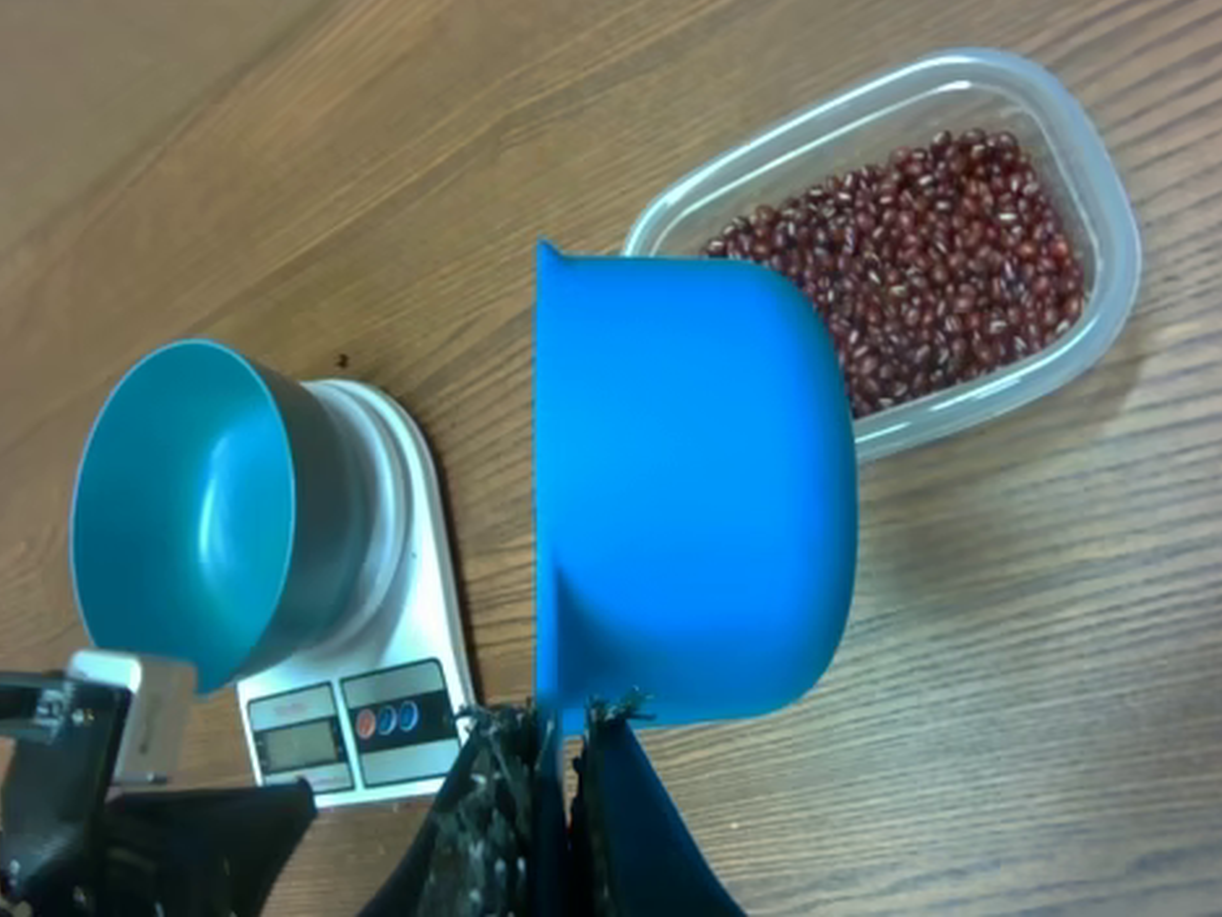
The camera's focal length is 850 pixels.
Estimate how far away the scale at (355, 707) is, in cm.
43.7
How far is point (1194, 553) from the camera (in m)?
0.277
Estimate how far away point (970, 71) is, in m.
0.265
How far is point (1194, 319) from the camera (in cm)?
28.4
